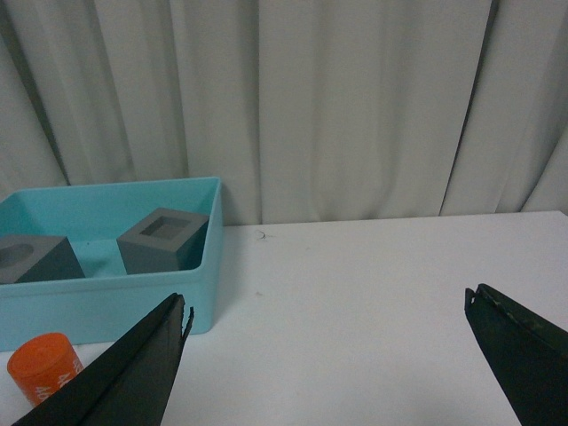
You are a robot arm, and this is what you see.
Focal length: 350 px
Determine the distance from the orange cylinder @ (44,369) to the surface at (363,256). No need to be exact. Around 414 mm.
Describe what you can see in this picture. Between my two dark gripper fingers is a mostly empty white table, with a light blue bin holding dark grey blocks and an orange cylinder on the left, and a pale curtain behind.
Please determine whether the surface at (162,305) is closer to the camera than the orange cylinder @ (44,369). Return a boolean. true
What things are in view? A light blue bin, two dark grey blocks, an orange cylinder, a white table, a pale curtain and my gripper's dark fingers.
